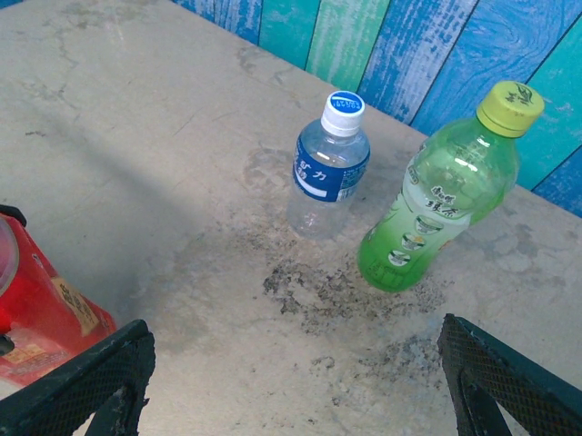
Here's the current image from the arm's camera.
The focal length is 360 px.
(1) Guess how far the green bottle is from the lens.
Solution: 24.0 cm
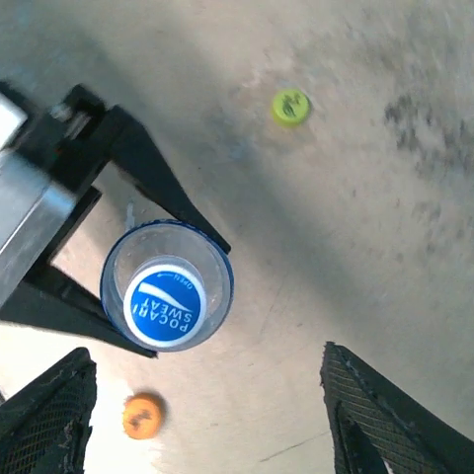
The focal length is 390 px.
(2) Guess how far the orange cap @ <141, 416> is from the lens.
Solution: 27.3 cm
